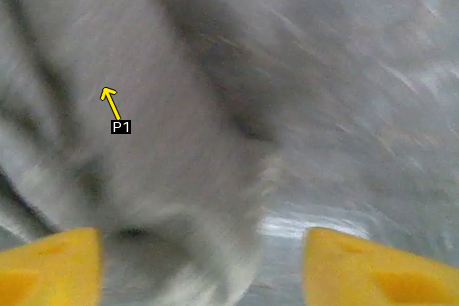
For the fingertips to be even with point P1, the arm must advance 90mm.
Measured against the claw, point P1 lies left.
